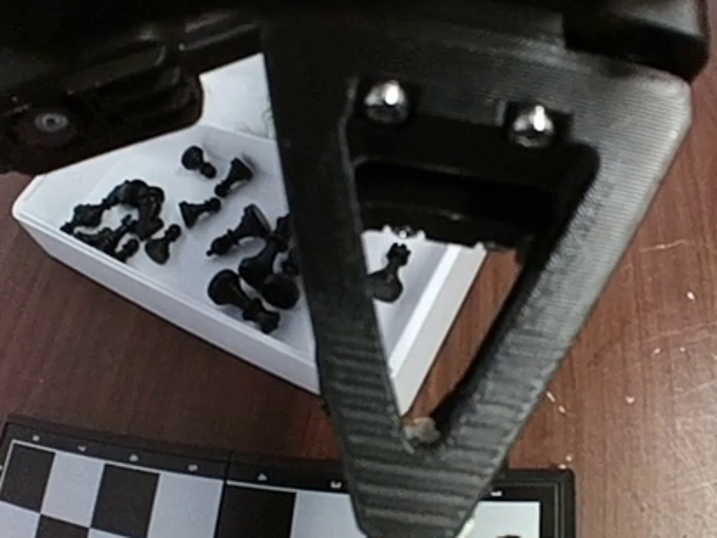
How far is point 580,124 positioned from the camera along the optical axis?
0.08 m

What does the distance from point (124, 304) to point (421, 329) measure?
180mm

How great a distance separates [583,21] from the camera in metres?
0.07

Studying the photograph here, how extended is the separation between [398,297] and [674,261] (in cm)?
14.1

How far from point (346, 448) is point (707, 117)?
0.34 meters

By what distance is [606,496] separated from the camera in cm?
21.2

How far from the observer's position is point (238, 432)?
262 mm

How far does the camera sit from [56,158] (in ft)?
0.42

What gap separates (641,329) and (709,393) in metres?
0.04

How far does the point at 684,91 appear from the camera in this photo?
7.5 centimetres

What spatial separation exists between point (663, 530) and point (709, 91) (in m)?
0.28

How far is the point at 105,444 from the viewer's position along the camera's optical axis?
0.834 feet

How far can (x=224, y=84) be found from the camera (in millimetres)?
410

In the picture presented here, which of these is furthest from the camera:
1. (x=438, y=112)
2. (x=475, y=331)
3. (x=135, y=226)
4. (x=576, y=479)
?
(x=135, y=226)

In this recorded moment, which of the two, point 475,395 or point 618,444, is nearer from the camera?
point 475,395

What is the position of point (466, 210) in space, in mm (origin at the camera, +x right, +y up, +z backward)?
(20, 11, -106)

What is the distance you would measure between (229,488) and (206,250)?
13.9 centimetres

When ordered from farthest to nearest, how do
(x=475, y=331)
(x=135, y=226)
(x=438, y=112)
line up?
(x=135, y=226) > (x=475, y=331) > (x=438, y=112)

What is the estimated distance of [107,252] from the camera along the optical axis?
0.33 metres

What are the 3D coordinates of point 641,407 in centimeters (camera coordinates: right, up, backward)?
(12.2, -6.1, -23.0)

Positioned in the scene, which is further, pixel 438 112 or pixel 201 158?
pixel 201 158

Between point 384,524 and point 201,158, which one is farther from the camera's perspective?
point 201,158

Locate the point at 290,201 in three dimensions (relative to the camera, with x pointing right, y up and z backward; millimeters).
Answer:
(-10, 9, -82)
